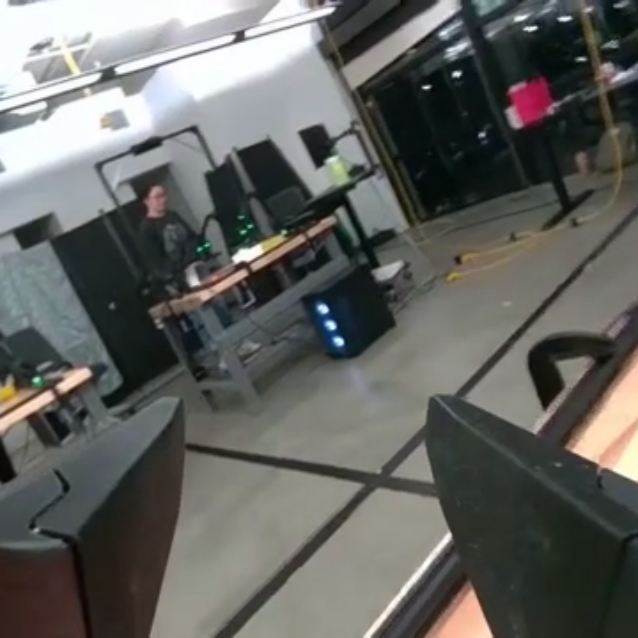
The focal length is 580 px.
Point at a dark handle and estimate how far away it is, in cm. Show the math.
Location: (567, 346)
Opposite edges: (534, 381), (593, 333)
Size in pixels = √((593 - 534)² + (381 - 333)²) = 76 px
Actual size ≈ 8.5 cm
Distance = focal length · actual size / size in pixels = 580 · 8.5 / 76 = 64.9 cm
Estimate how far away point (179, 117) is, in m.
5.16
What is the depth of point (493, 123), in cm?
495.3
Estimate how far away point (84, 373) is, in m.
2.85
